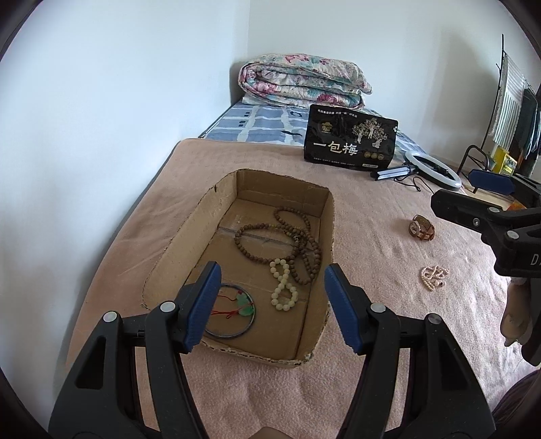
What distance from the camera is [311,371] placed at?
0.17 metres

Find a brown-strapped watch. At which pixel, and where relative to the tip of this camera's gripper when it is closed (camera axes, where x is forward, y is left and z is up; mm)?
(423, 228), offset (222, -319, 2)

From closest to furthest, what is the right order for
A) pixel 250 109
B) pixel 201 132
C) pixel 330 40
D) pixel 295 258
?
pixel 295 258 < pixel 201 132 < pixel 250 109 < pixel 330 40

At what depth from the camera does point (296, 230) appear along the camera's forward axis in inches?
12.11

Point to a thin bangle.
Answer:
(237, 334)

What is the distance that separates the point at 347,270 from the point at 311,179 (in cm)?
23.2

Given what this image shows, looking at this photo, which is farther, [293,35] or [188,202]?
[293,35]

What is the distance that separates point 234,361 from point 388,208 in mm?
399

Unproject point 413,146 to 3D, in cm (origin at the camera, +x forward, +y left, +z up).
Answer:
(82.7, -71.2, 33.1)

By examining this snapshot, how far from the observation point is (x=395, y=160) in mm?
597

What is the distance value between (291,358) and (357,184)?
398 millimetres

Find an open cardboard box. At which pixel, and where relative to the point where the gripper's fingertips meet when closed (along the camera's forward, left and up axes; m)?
(330, 216), offset (0.150, -0.082, 0.030)

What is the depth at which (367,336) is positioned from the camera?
6.2 cm

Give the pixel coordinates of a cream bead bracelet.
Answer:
[283, 287]

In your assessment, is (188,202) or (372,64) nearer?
(188,202)

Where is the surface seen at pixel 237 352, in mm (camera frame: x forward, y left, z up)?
(139, 27, -112)

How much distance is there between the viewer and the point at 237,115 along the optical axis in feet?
2.88

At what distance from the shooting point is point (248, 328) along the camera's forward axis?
0.20 meters

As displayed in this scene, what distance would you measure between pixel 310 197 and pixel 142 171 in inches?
13.73

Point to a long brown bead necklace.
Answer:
(298, 243)

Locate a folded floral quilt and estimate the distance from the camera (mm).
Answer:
[304, 81], 955 mm

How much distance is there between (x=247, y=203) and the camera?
36.5 cm

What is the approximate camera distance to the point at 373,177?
480 mm
